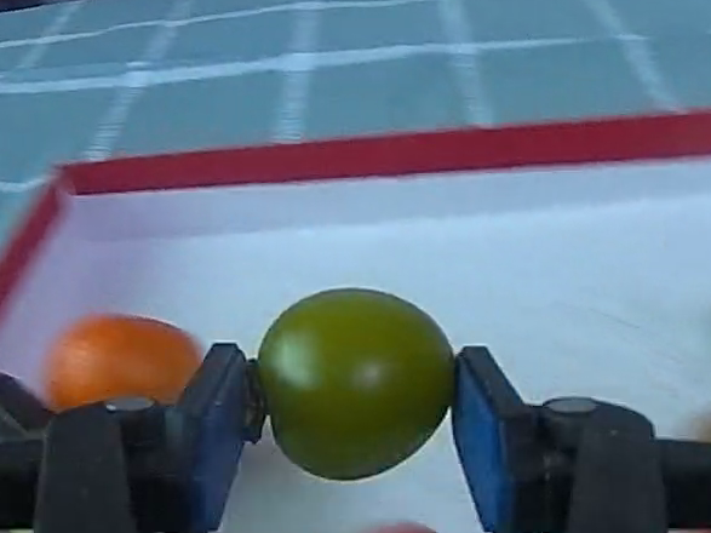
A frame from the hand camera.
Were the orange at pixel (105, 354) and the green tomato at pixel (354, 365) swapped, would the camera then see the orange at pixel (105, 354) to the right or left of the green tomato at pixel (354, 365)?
Right.
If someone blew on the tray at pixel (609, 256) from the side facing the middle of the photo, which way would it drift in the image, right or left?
Right.
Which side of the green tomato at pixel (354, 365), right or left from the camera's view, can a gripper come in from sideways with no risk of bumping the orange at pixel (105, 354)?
Right.
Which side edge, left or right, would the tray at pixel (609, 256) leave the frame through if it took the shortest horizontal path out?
Right.
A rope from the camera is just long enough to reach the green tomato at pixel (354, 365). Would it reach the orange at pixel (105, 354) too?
No.
